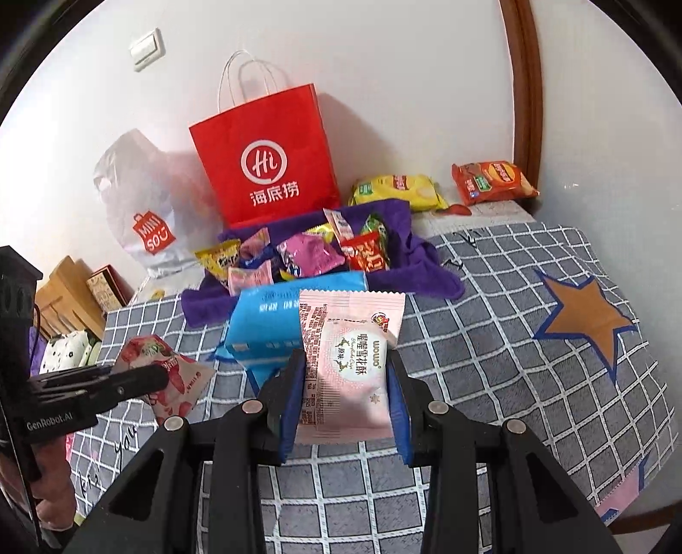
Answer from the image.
Pixel [486, 188] has a depth from the camera of 47.1 centimetres.
The yellow chip bag at [396, 191] appears at a camera distance of 48.9 centimetres.
Going straight from the orange chip bag at [490, 180] to pixel [279, 221] covers 45.0 centimetres.
The distance from pixel [486, 188] to the yellow chip bag at [396, 191] is 19.6 centimetres.
Relative to the camera, the pink snowflake-crisp packet at [349, 363] sits at a depth of 10.7 centimetres.
